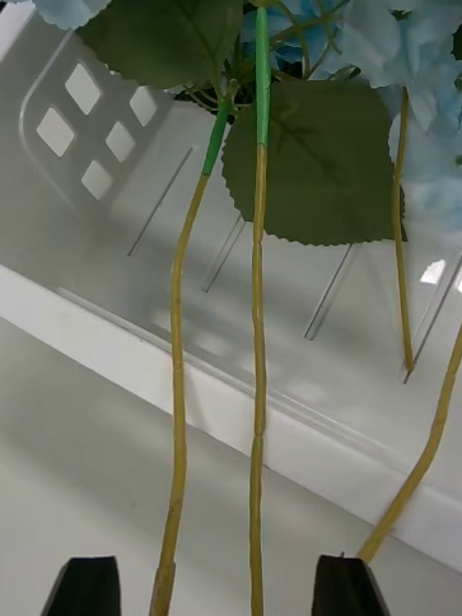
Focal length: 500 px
- what depth is the box wall located at (106, 323) at
(Unit: centimeters) Reply in plain English.
- The camera sees the box wall located at (106, 323) at a depth of 15.1 cm.
- Find the depth of the spot at pixel (87, 293). (Unit: centimeters) Reply in plain English.
- From where the picture was taken, the spot at pixel (87, 293) is about 27.7 cm away.
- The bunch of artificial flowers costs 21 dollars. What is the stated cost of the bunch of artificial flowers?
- 21 dollars
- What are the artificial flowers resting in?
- A white plastic basket
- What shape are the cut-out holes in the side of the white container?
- Diamond-shaped
- Looking at this photo, what's the depth of the spot at pixel (441, 511)? (Unit: centimeters) Reply in plain English.
- From the viewpoint of this photo, the spot at pixel (441, 511) is 12.0 cm away.
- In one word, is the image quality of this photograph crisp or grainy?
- Grainy
